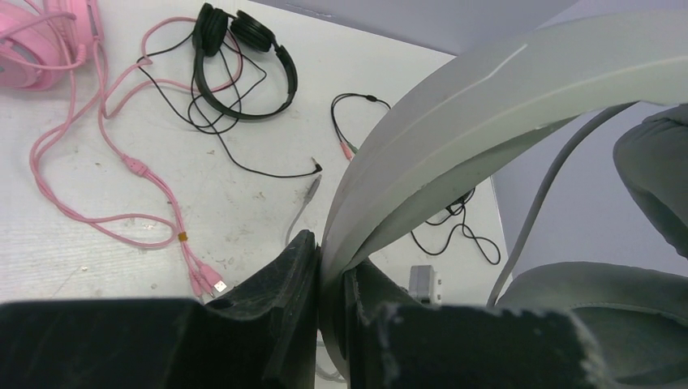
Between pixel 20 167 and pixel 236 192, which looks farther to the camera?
pixel 236 192

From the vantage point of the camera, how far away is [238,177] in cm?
52.6

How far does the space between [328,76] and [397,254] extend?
1.169ft

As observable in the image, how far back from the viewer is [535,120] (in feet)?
0.222

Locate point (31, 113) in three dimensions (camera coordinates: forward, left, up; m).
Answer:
(0.410, 0.367, 0.101)

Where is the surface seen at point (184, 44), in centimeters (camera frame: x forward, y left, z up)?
(52.6, 23.8, 23.4)

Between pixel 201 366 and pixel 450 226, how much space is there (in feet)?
2.446

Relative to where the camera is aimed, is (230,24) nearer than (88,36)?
No

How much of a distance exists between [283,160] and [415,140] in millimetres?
507

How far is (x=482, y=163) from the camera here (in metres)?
0.082

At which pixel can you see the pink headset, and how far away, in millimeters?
(32, 40), 351 millimeters

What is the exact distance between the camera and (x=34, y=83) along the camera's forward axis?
39.1 cm

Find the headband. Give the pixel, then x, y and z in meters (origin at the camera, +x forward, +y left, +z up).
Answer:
(487, 121), at (0.070, -0.029, 0.015)

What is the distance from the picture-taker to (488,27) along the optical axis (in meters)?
0.782

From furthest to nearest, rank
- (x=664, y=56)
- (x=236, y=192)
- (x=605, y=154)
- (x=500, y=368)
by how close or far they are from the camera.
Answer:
(x=605, y=154)
(x=236, y=192)
(x=664, y=56)
(x=500, y=368)

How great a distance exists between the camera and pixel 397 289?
0.283 ft

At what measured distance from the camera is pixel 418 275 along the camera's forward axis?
1.243 ft

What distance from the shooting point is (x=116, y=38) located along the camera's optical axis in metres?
0.477

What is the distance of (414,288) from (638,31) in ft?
1.091
